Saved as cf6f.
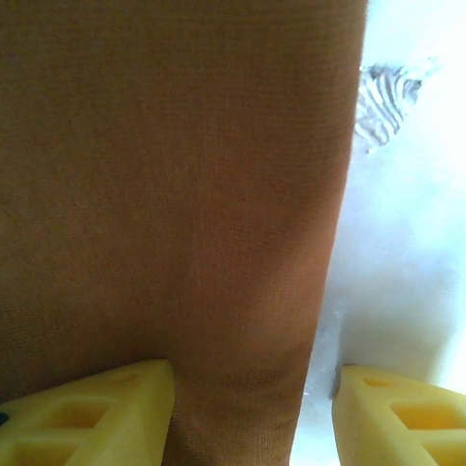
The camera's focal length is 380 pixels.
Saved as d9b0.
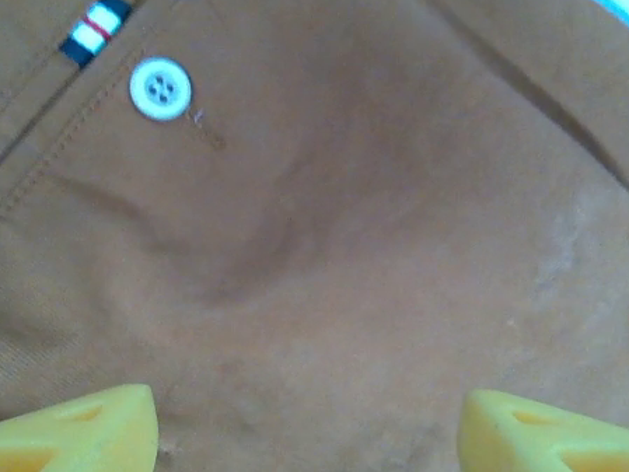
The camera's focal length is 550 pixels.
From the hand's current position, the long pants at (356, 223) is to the right.
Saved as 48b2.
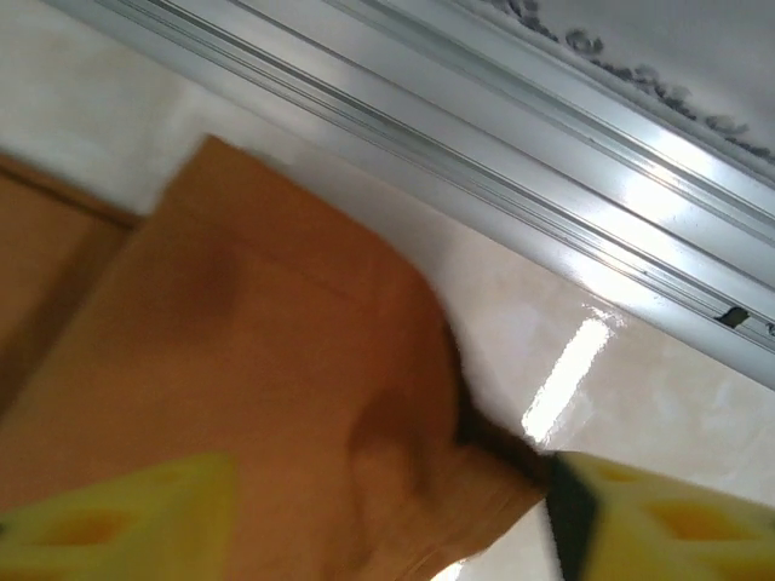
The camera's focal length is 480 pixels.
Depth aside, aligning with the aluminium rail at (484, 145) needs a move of 3.1 cm to the right and 5.0 cm up.
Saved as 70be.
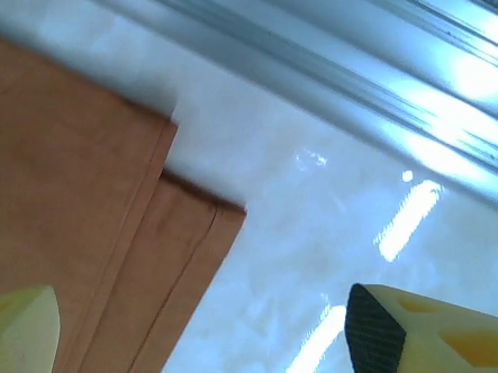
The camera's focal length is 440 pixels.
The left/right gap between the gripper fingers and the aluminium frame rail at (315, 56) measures 4.2 cm to the right.
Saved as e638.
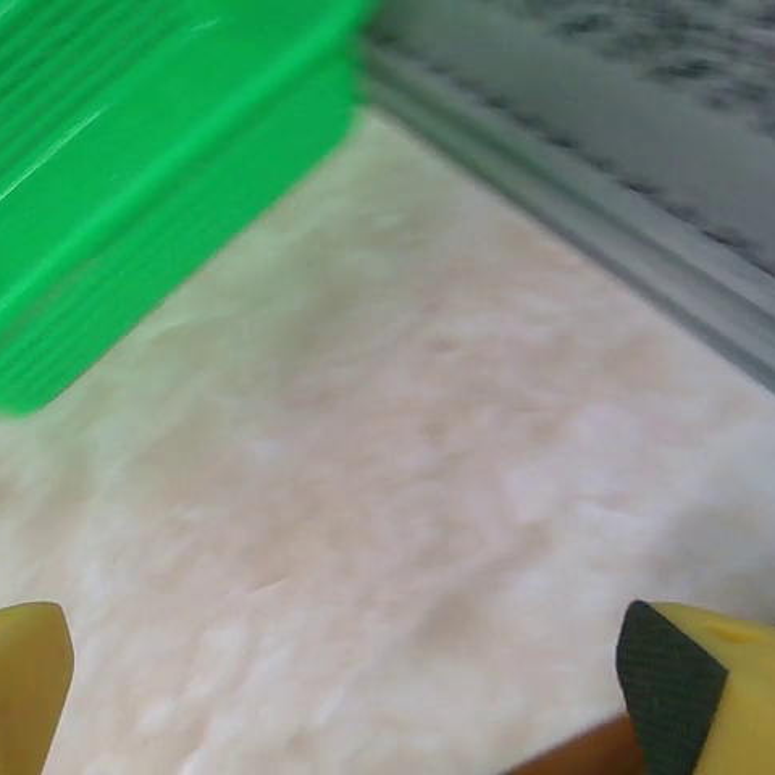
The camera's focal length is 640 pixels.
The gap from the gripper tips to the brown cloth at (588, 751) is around 19.4 cm.
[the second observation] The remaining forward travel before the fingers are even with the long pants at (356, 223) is 8.1 cm.
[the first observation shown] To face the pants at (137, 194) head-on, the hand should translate 2.1 cm to the left and 4.8 cm up.
